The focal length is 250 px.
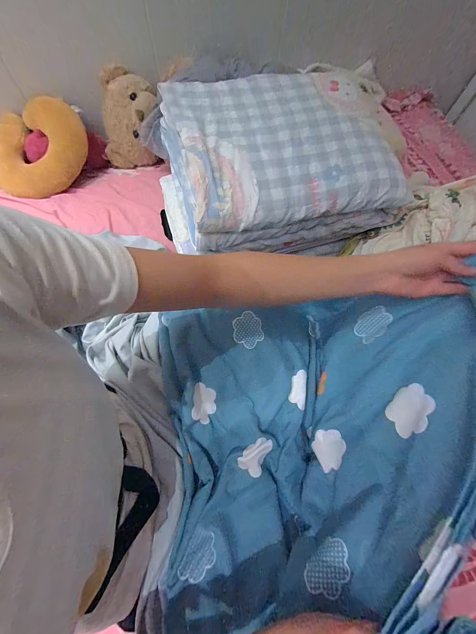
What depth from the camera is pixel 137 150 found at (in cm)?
80.9

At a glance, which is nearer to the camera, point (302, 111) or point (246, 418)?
point (246, 418)

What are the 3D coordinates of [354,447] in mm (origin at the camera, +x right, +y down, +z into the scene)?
(178, 199, 377)

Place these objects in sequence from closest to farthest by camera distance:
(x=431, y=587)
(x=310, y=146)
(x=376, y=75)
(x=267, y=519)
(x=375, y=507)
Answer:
(x=431, y=587) → (x=375, y=507) → (x=267, y=519) → (x=310, y=146) → (x=376, y=75)

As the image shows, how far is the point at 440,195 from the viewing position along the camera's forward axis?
530 mm

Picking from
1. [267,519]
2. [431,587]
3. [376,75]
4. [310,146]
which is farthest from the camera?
[376,75]

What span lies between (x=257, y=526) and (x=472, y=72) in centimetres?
189.7

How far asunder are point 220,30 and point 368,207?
643 millimetres

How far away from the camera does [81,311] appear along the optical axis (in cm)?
20.9

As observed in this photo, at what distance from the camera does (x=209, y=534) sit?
0.360m

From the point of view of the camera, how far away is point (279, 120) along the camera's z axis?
1.580 ft

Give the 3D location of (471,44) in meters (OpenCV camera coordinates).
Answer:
(0.964, -1.125, 1.020)

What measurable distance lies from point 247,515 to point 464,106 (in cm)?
193.8

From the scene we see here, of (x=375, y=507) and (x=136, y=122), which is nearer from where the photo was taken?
(x=375, y=507)

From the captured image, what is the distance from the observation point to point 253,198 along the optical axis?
43.7 cm

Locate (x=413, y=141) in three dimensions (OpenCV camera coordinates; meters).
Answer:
(0.701, -0.701, 0.986)

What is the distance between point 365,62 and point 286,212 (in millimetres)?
1014

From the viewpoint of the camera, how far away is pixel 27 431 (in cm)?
17.3

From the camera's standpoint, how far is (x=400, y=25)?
2.911 feet

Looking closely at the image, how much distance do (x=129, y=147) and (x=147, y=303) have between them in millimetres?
796

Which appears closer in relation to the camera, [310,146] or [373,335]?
[373,335]

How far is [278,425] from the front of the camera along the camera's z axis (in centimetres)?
43.9

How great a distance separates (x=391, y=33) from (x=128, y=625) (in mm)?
1757
